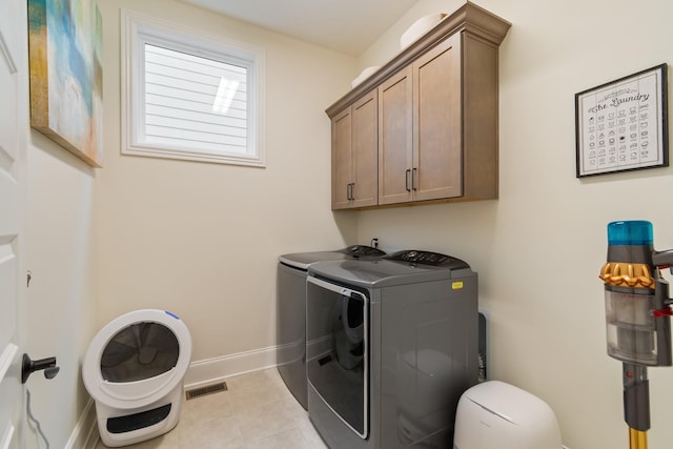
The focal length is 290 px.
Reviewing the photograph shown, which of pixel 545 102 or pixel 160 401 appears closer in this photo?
pixel 545 102

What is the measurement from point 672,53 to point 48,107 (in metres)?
2.32

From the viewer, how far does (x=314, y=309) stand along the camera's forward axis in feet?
5.81

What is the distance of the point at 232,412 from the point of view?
6.31 feet

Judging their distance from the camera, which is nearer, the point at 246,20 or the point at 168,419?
the point at 168,419

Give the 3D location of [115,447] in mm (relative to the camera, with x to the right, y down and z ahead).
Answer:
(-1225, 1234, 1626)

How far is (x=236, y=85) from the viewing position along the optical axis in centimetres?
258

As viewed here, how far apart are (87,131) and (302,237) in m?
1.64

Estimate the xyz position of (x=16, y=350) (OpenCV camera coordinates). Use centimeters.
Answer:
(-71, 28, 65)

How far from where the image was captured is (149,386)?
1759 millimetres

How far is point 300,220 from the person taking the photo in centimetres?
269

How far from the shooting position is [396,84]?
6.42ft

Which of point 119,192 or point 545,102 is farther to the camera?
point 119,192

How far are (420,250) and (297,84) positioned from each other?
185cm

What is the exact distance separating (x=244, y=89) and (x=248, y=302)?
6.09 feet

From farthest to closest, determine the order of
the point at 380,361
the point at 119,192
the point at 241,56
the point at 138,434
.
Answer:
1. the point at 241,56
2. the point at 119,192
3. the point at 138,434
4. the point at 380,361

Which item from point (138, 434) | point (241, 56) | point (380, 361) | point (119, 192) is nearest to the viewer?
point (380, 361)

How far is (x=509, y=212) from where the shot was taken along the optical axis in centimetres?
162

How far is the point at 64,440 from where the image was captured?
1365mm

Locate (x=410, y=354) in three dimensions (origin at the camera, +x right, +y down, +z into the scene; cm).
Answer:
(35, 62, 139)

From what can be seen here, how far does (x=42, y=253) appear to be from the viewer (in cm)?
118

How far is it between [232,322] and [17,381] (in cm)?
183

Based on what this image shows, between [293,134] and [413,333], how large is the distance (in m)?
2.00
